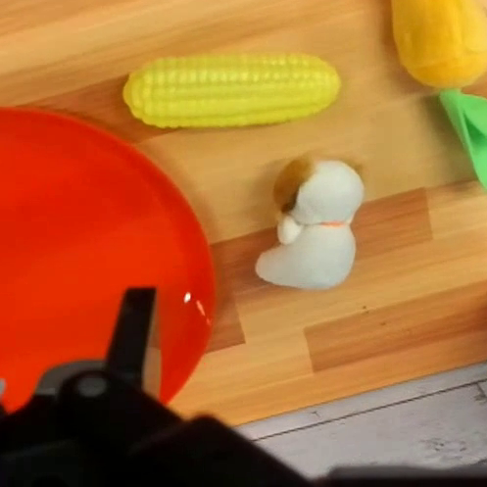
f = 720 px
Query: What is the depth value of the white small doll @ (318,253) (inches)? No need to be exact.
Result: about 13 inches
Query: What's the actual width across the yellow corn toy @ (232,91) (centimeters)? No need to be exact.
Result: about 3 centimeters
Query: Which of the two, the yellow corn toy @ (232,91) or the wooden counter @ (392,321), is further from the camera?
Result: the wooden counter
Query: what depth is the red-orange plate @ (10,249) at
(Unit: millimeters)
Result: about 349 millimeters
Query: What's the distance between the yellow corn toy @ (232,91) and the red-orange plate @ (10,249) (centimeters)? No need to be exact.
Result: about 14 centimeters
